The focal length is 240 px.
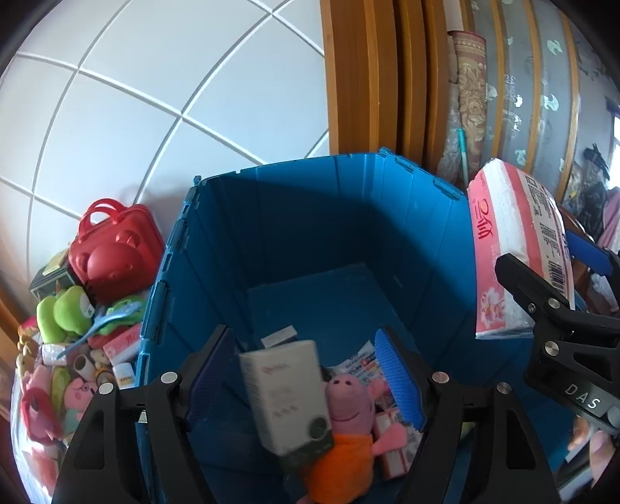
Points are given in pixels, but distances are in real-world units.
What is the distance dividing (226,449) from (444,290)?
36.9 centimetres

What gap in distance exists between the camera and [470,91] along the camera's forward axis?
0.627 m

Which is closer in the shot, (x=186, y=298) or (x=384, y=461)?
(x=186, y=298)

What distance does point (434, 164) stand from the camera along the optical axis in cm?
79.3

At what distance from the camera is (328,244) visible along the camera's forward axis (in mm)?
568

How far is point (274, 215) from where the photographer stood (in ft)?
1.615

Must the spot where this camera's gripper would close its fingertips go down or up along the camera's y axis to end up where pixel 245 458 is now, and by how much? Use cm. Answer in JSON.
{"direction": "down", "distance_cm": 17.4}

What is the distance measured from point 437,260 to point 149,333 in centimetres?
39.4

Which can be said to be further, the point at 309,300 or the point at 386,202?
the point at 309,300

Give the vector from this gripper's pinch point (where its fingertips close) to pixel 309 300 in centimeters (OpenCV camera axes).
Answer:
(0.9, 4.6, 41.8)

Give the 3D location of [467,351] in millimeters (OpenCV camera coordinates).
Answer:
(249, 132, 288)

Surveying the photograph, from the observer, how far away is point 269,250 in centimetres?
53.8

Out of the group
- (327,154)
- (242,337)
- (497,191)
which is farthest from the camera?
(327,154)

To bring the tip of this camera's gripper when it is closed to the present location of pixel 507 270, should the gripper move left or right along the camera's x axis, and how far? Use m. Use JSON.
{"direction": "right", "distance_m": 0.105}

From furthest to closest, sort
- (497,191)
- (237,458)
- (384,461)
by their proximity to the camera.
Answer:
(384,461), (237,458), (497,191)

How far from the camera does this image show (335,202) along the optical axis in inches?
20.09

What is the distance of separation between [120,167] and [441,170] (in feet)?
3.748

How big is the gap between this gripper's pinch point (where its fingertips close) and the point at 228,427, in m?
0.161

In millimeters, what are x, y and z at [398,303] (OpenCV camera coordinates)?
(202, 83, 487)

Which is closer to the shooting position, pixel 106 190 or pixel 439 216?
pixel 439 216

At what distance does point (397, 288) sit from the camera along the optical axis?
486 mm

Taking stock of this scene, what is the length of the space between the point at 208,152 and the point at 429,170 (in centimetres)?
79.7

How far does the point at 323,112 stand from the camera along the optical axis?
0.662m

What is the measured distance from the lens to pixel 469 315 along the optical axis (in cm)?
28.6

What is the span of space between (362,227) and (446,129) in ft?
2.110

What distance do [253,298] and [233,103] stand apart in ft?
1.794

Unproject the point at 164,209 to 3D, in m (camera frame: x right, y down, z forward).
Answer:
(-0.439, -0.174, 0.638)
